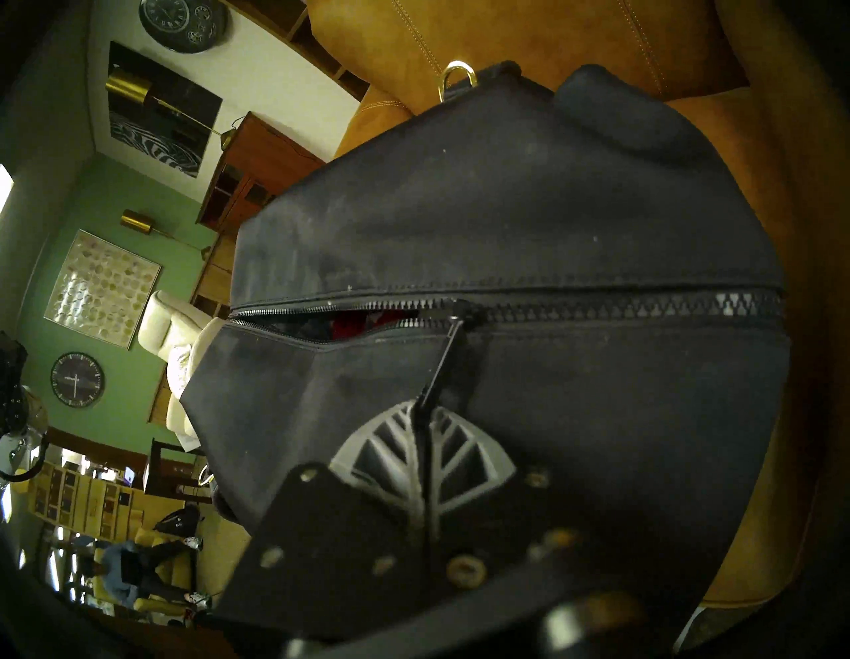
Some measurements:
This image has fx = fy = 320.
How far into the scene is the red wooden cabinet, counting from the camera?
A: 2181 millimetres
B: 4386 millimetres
A
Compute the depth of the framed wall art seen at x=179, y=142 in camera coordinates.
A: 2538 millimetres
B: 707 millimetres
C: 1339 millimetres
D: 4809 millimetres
A
